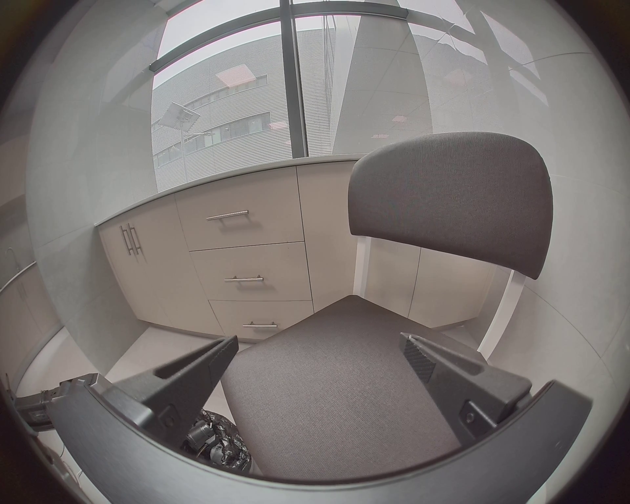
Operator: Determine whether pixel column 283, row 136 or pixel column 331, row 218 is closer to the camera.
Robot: pixel column 331, row 218
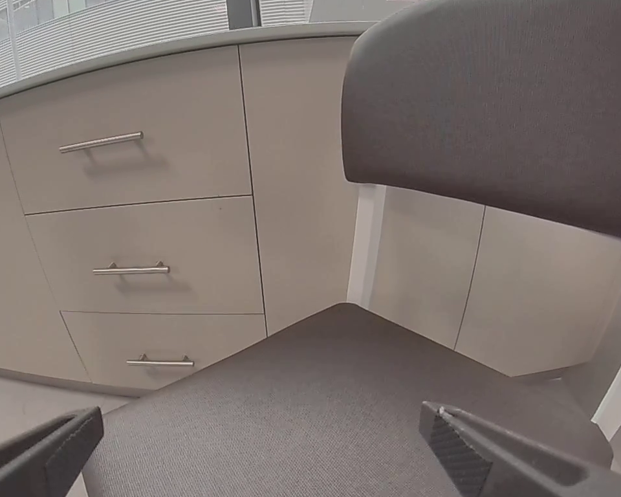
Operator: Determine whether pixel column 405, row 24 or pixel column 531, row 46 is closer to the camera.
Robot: pixel column 531, row 46
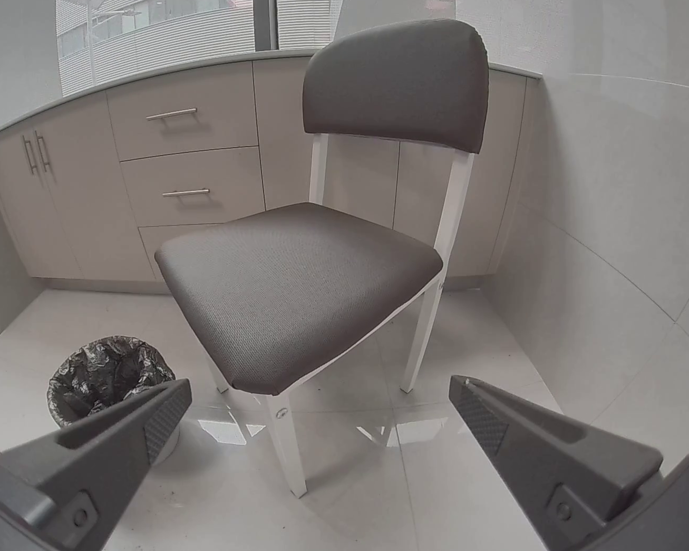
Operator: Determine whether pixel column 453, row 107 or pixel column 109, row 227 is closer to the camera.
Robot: pixel column 453, row 107
